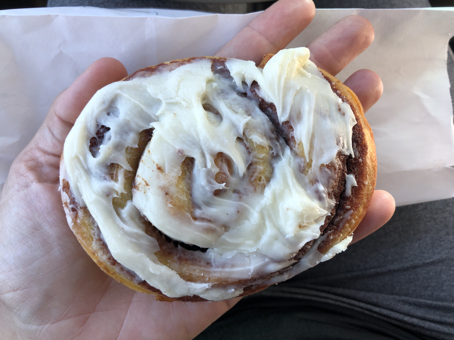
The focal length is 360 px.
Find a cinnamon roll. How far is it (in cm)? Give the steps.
Pixel: (217, 174)
Edges: (65, 201), (373, 147)
Apparent span = √((373 − 65)² + (201 − 147)²) = 313 px
Real span ≈ 12.3 cm
Distance = focal length × real span ÷ apparent span = 360 × 12.3 ÷ 313 = 14.1 cm
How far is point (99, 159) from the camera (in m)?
0.140
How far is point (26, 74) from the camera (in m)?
0.197
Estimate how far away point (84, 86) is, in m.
0.183
